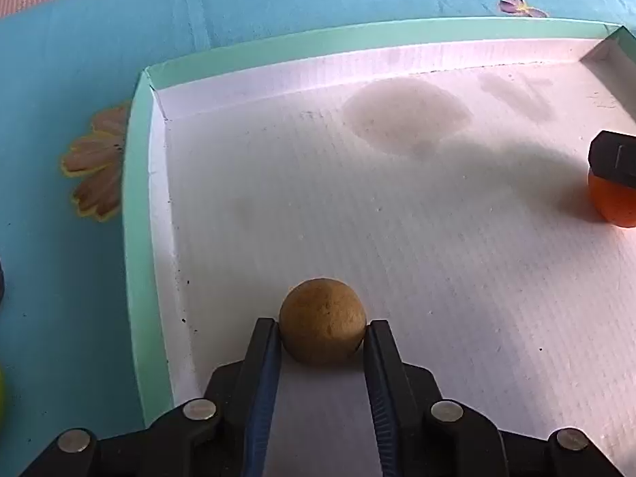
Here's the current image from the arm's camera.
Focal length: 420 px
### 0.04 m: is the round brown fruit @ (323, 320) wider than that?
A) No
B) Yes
A

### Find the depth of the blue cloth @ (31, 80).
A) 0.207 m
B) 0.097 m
A

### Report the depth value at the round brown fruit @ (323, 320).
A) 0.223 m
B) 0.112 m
B

